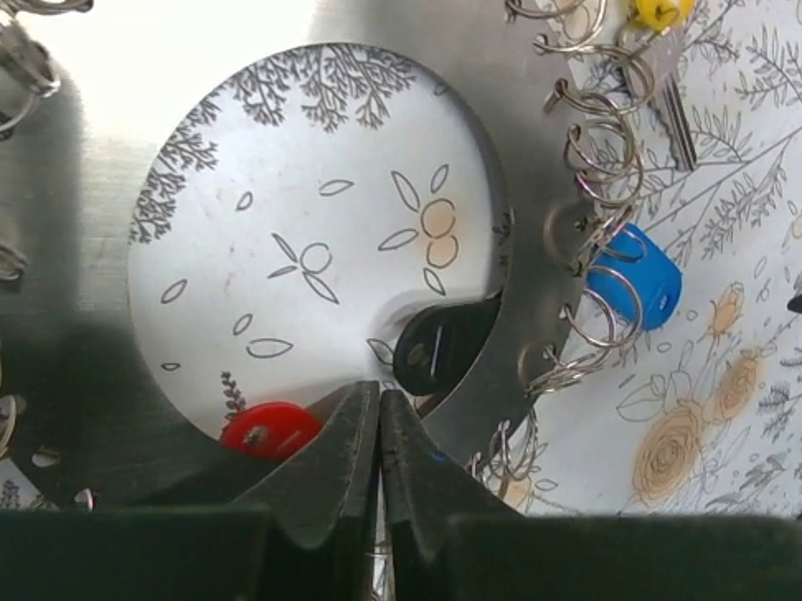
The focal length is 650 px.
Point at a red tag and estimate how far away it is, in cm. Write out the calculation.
Pixel: (271, 431)
Edge pixels: (262, 458), (279, 403)
Size in pixels = √((279 - 262)² + (458 - 403)²) = 58 px
Actual size ≈ 1.2 cm
Distance from the camera = focal length · actual size / size in pixels = 650 · 1.2 / 58 = 13.4 cm
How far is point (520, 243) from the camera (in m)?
0.16
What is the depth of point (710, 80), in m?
0.19
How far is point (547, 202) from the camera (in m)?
0.16
